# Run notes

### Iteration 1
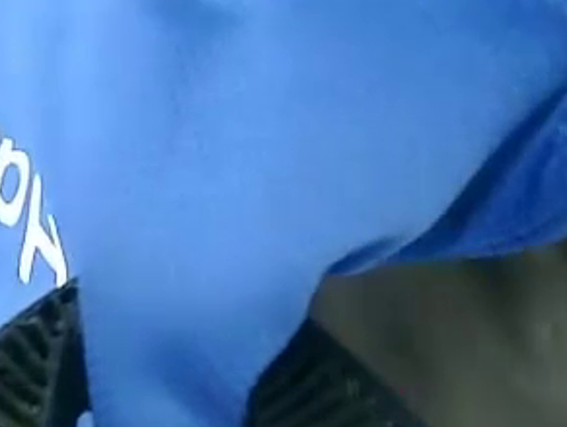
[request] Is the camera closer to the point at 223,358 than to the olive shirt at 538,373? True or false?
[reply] True

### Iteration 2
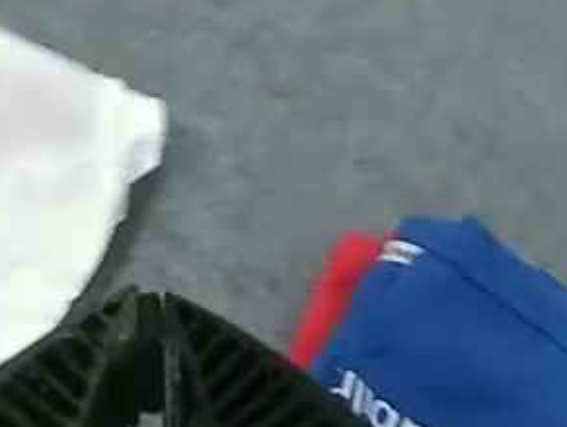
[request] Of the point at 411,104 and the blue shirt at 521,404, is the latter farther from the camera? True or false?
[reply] False
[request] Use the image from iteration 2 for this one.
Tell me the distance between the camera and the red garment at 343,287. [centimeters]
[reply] 41.0 cm
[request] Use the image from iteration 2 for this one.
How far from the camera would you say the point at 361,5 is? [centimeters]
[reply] 49.8 cm
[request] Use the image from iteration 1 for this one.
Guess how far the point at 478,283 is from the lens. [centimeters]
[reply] 23.7 cm
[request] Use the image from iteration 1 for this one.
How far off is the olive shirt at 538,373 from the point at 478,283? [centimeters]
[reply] 2.9 cm
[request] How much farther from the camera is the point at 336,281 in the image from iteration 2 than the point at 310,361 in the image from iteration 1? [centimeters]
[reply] 30.0 cm
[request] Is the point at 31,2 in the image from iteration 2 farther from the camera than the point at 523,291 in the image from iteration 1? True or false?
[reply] True
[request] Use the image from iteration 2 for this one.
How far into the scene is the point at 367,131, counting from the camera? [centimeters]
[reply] 47.3 cm
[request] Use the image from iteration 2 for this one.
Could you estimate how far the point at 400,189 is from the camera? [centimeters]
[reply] 47.1 cm
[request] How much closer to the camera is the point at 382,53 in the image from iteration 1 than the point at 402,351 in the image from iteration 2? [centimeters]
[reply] 27.6 cm
